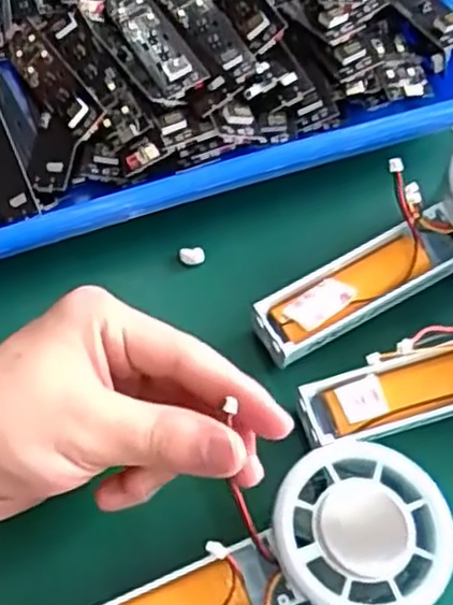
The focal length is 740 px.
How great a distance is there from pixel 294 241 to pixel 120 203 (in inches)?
3.78

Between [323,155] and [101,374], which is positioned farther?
[323,155]

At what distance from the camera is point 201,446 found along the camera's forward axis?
25.2 centimetres

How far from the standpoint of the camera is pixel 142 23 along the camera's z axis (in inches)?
15.07

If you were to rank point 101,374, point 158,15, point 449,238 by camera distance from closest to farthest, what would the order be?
1. point 101,374
2. point 449,238
3. point 158,15

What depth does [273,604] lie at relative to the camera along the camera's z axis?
278mm

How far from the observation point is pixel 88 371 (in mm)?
258

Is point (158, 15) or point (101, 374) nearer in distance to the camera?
point (101, 374)

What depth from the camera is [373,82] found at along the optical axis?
1.255 feet

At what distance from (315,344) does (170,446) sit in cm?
10.9

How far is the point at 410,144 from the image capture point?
15.05 inches

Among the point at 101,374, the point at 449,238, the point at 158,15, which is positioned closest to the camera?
the point at 101,374

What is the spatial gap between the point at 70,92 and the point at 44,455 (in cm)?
19.8

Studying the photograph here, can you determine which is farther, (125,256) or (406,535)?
(125,256)

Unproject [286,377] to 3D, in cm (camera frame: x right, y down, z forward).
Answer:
(2.5, 3.3, 35.3)

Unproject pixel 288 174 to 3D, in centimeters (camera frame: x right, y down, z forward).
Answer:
(2.9, -6.4, 37.1)

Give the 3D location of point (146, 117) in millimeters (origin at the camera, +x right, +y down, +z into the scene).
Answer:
(-39, -90, 351)

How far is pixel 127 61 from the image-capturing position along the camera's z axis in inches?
14.25

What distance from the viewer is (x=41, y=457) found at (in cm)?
24.3

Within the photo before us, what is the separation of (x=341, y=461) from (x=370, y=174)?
161 millimetres

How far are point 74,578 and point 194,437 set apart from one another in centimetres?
10.6

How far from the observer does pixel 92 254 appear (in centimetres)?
35.0

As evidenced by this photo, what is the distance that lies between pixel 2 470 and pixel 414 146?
257 mm
